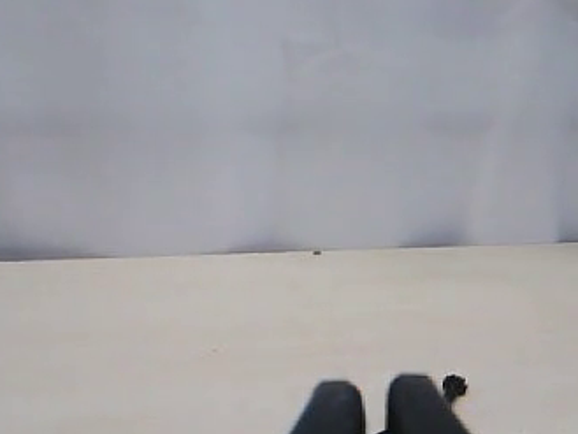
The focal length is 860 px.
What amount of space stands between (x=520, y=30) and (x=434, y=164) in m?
0.134

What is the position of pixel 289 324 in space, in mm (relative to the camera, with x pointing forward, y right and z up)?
(638, 0, -79)

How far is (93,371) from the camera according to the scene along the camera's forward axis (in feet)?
1.874

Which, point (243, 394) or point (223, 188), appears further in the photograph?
point (223, 188)

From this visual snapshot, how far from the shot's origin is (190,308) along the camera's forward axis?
658 mm

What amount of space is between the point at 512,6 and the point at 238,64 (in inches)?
9.13

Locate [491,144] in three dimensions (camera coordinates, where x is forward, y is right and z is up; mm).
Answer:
(764, 180, 64)

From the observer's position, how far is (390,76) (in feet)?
2.376

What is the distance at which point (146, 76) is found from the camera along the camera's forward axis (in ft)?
2.287

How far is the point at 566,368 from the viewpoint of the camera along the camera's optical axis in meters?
0.591

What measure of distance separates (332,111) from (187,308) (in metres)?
0.207

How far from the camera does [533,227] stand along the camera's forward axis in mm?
805

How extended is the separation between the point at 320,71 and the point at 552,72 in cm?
20.5

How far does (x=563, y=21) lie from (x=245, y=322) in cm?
36.9

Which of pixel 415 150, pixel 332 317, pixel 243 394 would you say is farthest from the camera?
pixel 415 150

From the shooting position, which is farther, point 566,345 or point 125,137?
point 125,137

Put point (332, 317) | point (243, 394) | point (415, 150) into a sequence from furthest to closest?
1. point (415, 150)
2. point (332, 317)
3. point (243, 394)

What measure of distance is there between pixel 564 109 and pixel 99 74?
0.399m

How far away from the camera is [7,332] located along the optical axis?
61.7 cm

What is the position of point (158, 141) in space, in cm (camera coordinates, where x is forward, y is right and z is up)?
(71.9, -10.6, 6.2)

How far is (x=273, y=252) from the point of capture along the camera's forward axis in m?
0.770

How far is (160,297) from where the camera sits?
26.63 inches
